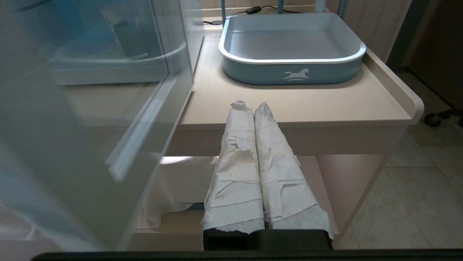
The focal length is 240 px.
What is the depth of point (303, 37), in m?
0.732
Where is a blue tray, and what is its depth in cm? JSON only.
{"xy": [293, 69], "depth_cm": 51.0}
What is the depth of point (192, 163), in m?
0.728
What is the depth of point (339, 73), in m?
0.517
